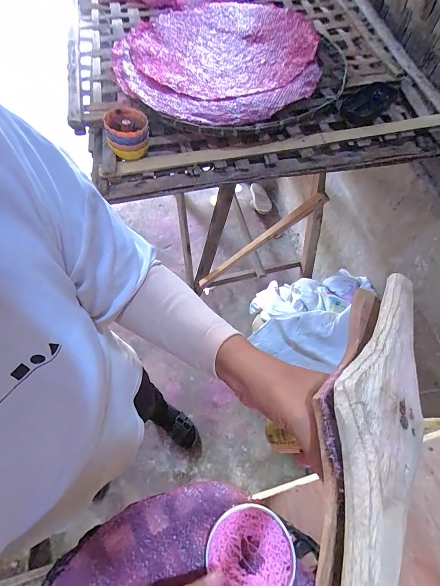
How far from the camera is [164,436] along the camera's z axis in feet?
3.91

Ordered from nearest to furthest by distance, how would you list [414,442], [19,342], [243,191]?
1. [414,442]
2. [19,342]
3. [243,191]

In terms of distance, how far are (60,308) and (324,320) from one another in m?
0.92

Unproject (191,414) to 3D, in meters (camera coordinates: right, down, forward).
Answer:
(-0.116, 0.491, 1.217)

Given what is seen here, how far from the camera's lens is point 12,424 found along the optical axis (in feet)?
0.74

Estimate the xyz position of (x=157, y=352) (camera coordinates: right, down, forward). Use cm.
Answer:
(-27.8, 26.4, 135.0)

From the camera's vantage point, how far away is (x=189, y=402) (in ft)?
4.09

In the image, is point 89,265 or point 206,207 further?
point 206,207

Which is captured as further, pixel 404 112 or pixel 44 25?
pixel 44 25

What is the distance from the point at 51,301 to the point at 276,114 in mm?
443

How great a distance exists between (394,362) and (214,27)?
2.380ft

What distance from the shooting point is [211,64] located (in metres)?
0.56

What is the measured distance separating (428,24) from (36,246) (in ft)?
4.20

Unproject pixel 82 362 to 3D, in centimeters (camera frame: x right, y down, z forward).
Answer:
(-11.7, 6.0, 25.9)

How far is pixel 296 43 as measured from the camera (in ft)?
1.86

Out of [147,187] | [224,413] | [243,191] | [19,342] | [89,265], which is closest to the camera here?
[19,342]

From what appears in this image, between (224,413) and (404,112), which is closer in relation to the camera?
(404,112)

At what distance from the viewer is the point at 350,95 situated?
0.56 metres

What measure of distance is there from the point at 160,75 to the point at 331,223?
2.982 ft

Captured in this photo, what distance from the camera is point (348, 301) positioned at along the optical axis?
3.327 feet

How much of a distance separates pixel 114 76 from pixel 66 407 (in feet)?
1.84

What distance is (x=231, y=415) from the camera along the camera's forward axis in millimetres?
1229

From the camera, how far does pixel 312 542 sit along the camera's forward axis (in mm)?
314
